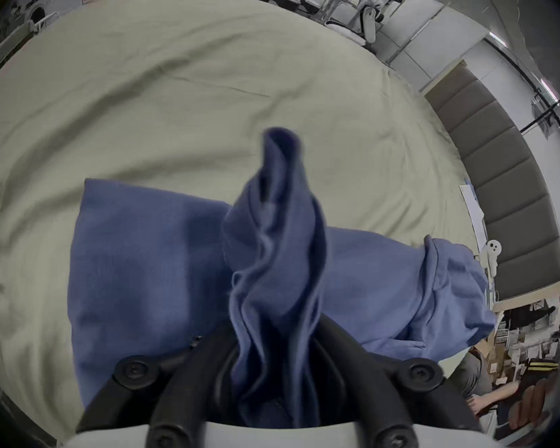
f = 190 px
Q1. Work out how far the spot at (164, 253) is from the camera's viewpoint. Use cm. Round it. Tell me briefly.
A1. The spot at (164, 253) has a depth from the camera of 10 cm.

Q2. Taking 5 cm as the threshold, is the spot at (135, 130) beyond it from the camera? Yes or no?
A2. yes

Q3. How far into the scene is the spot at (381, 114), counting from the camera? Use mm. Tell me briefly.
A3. From the viewpoint of this photo, the spot at (381, 114) is 275 mm away.

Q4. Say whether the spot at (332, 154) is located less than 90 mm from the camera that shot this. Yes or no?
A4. no

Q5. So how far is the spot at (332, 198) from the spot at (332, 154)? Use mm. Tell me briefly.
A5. The distance separating the spot at (332, 198) and the spot at (332, 154) is roughly 50 mm.

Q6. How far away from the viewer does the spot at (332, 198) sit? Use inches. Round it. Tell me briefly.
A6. In camera coordinates, the spot at (332, 198) has a depth of 6 in.

